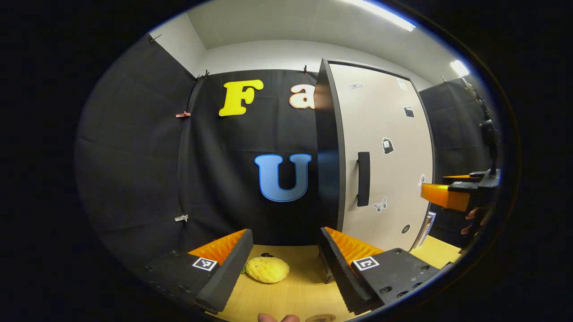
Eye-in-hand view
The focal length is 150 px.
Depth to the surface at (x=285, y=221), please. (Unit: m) Around 0.782m.
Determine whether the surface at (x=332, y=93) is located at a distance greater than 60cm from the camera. No.
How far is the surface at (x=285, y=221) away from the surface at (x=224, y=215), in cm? Around 37.5cm.
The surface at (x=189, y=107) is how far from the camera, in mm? Around 749mm.
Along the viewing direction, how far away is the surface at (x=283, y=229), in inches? Around 30.6in.
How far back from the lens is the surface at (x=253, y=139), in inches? Around 31.5in.
